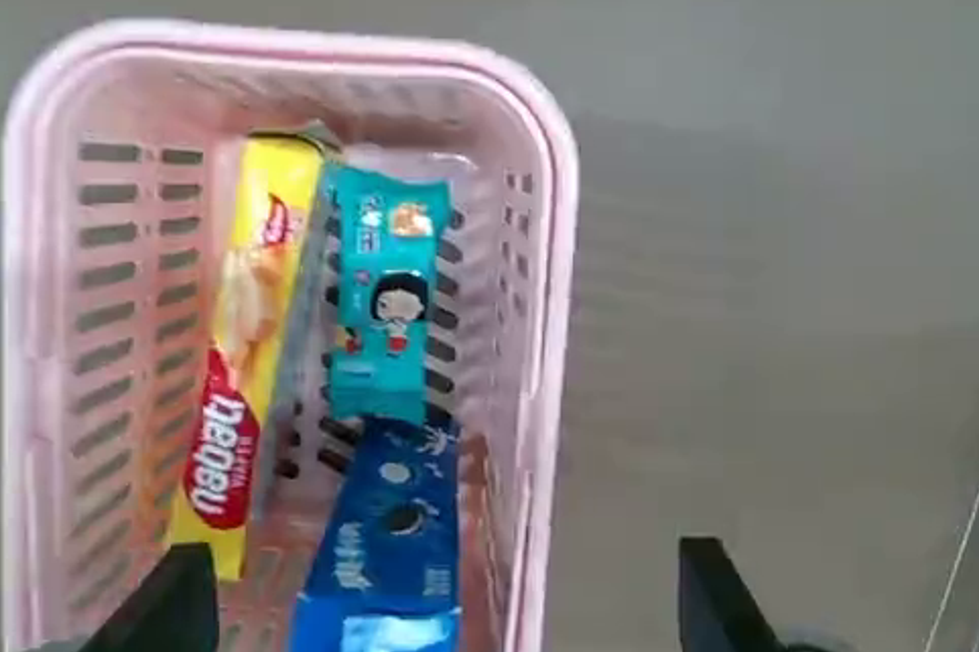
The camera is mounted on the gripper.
(1) If the camera swivels sideways, in which direction, left or right, does the yellow packet located at (238, 413) get centred before it is lost?
Solution: left
(2) If you scatter-plot the objects' pixel coordinates on matplotlib's default y-up axes without inverting them, which of the blue packet located at (376, 604) or the teal packet located at (384, 295) is plotted higher?
Solution: the blue packet
(3) If the wrist camera were remounted upside down, on which side of the teal packet located at (384, 295) would the gripper show up in its photos, right or left?
Solution: left
